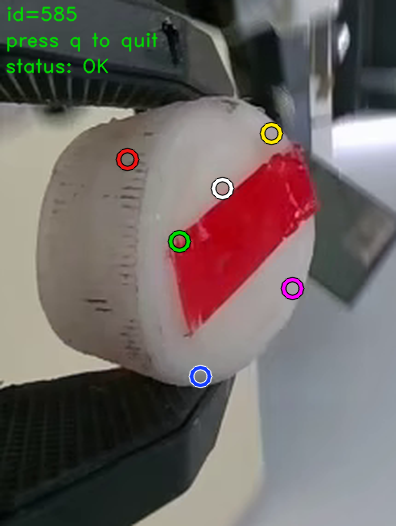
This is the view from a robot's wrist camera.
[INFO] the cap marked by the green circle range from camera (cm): 8.1
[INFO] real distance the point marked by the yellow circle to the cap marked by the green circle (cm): 2.5
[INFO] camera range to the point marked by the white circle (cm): 8.6
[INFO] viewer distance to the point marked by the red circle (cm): 8.2
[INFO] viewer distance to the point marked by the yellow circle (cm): 9.7
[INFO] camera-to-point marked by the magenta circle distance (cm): 10.1
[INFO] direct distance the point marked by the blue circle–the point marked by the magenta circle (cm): 2.0
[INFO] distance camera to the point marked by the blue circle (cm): 8.9
